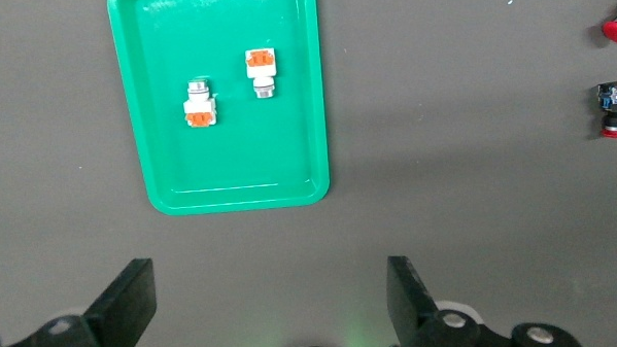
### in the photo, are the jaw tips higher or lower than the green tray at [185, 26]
lower

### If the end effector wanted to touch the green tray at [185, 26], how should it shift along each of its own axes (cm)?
14.0 centimeters left / 17.2 centimeters up / 38.6 centimeters forward

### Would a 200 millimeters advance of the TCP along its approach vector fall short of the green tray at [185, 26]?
yes

